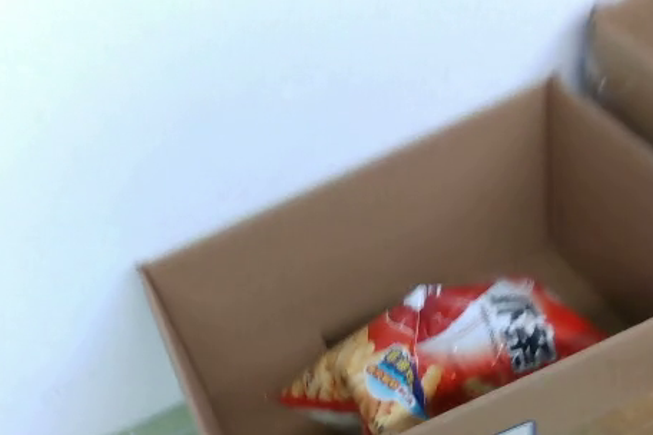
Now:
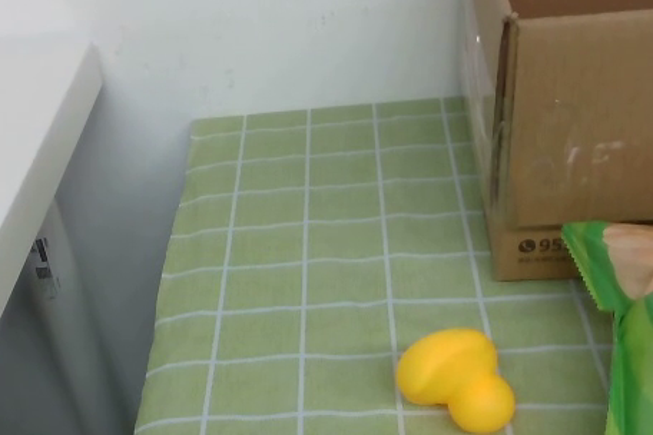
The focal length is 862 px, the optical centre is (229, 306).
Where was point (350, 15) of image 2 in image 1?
[80, 383]
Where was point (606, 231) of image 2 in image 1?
out of view
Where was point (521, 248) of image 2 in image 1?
out of view
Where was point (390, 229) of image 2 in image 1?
out of view
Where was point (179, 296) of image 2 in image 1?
out of view
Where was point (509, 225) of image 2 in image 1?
out of view
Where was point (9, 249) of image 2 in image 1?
out of view
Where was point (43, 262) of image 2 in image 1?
out of view
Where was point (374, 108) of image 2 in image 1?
out of view
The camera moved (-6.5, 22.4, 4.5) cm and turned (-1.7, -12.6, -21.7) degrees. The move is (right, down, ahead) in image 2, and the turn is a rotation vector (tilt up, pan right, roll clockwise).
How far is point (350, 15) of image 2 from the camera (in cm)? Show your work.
In image 1: (80, 383)
Lens distortion: small
Corrected for the turn = (80, 383) rotated by (1.7, 12.6, 21.7) degrees = (254, 333)
Shift in y = 333 - 15 = 318 px
Pixels from centre = 333 - 306 = 27 px
Depth = (focal length · move down - pixels from centre · move ahead) / shift = (862 · 22.4 - 27 · 4.5) / 318 = (19308.8 - 121.5) / 318 = 19187.3 / 318 = 60.3 cm
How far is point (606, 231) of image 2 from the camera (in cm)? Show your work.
In image 1: out of view, so can't triangulate
Depth ≈ 40.5 cm
